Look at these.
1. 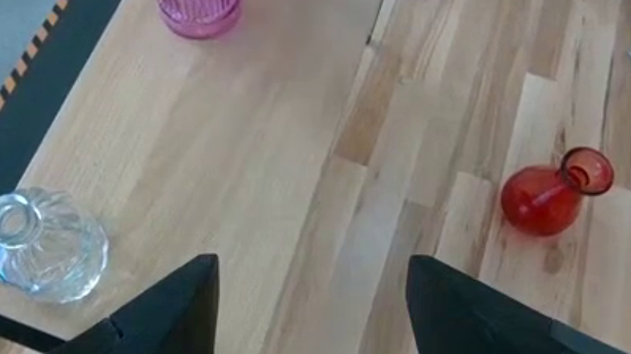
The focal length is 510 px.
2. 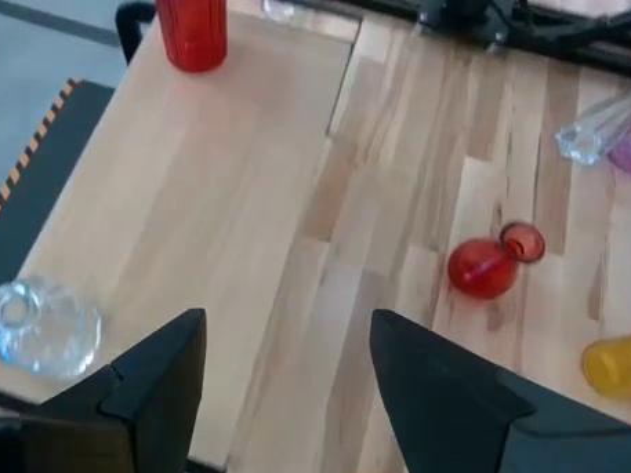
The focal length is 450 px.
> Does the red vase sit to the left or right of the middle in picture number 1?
right
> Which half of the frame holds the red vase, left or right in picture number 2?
right
